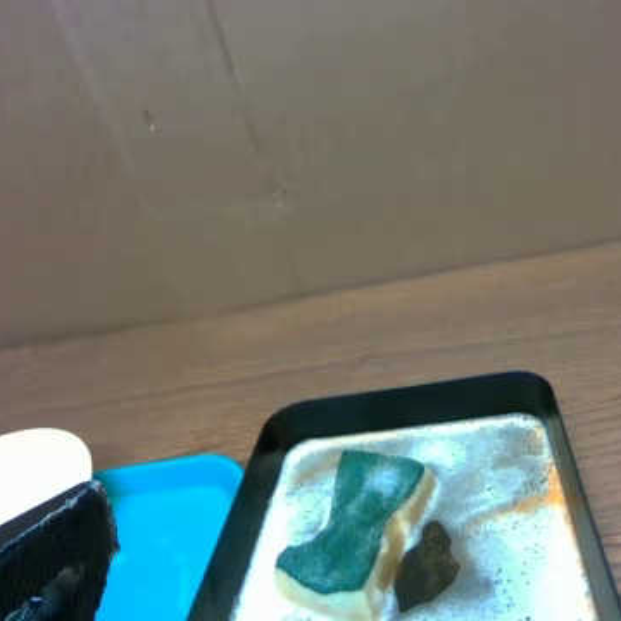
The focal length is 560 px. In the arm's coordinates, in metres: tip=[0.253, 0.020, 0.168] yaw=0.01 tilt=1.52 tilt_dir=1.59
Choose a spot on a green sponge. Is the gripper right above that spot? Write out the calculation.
Green sponge: pixel (347, 508)
Where the gripper would land: below the picture
Error right in the picture: about -0.052 m
Error up in the picture: about 0.147 m
Picture right, in the arm's axes = (cos(yaw), sin(yaw)) = (cos(0.01), sin(0.01)) = (1.000, 0.010)
Picture up, in the arm's axes = (-sin(yaw), cos(yaw)) = (-0.010, 1.000)
Move = error right * picture right + error up * picture up = -0.052 * (1.000, 0.010) + 0.147 * (-0.010, 1.000) = (-0.053, 0.146) m
New position = tip + move = (0.253, 0.020) + (-0.053, 0.146) = (0.200, 0.166) m
Length of the move = sqrt((-0.053)^2 + 0.146^2) = 0.155 m
Lined up (within 0.02 m)? 0.155 >= 0.02, so no
